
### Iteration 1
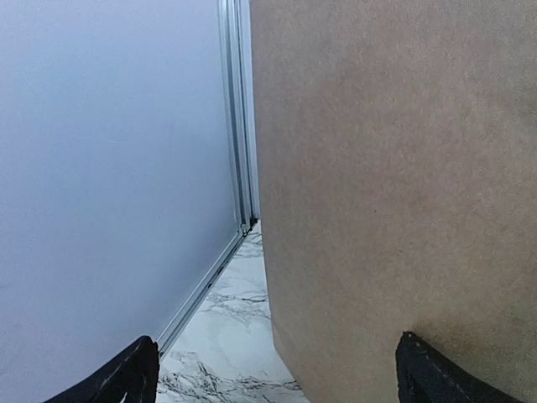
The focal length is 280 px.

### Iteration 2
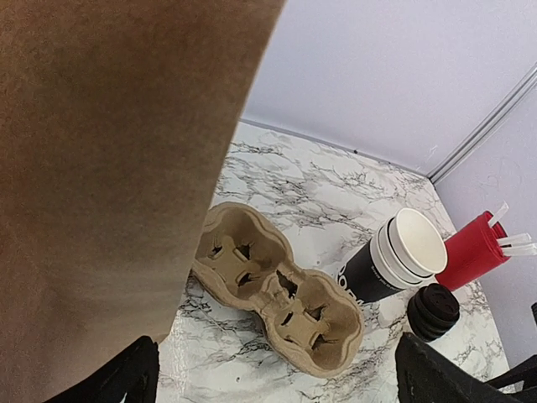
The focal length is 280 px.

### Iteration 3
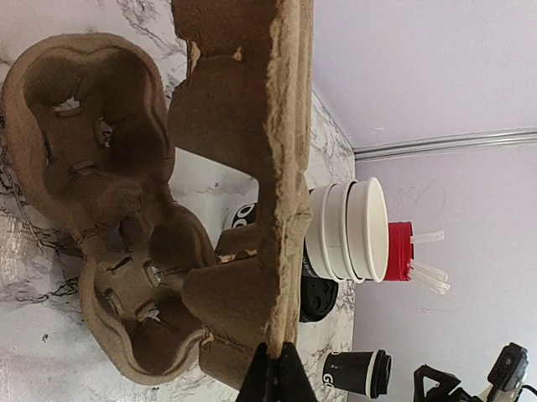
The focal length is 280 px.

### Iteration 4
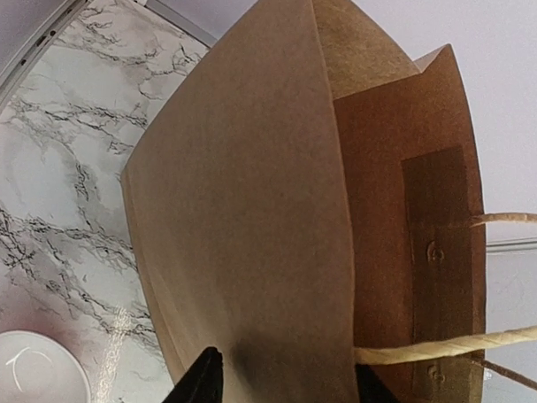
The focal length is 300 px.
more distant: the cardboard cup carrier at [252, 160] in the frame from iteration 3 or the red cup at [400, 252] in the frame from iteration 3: the red cup
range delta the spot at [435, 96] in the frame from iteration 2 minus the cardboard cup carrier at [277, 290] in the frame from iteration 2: 29.9 centimetres
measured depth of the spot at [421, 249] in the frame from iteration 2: 28.0 centimetres
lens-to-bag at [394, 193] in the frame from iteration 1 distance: 8.7 centimetres
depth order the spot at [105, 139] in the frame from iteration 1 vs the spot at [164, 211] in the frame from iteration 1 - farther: the spot at [164, 211] in the frame from iteration 1
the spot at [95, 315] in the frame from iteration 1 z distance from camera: 23.7 centimetres
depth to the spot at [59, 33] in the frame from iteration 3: 13.2 centimetres
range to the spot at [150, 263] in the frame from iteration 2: 8.5 centimetres
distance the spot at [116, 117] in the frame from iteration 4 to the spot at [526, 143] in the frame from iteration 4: 65.7 centimetres
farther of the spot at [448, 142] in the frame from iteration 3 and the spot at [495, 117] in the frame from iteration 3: the spot at [448, 142] in the frame from iteration 3
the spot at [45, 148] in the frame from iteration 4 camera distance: 26.0 centimetres
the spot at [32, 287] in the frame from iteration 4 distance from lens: 23.4 centimetres
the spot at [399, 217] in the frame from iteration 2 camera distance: 29.4 centimetres
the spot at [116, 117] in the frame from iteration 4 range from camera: 31.3 centimetres
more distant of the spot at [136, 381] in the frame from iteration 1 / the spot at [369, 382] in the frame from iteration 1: the spot at [369, 382] in the frame from iteration 1
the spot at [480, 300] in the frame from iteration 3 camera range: 55.0 centimetres
